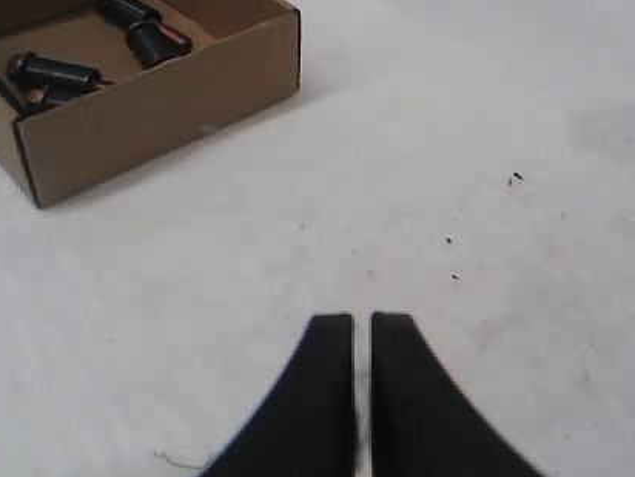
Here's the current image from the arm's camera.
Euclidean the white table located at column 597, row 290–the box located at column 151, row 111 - 209 mm
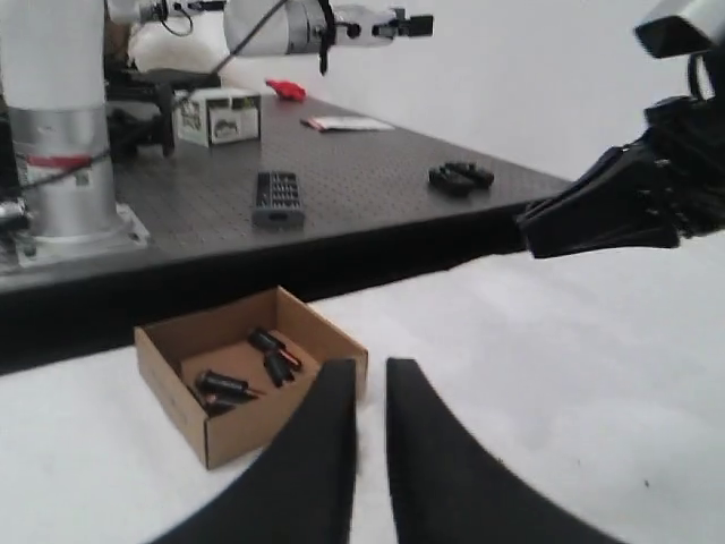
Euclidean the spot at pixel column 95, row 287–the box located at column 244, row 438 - 261 mm
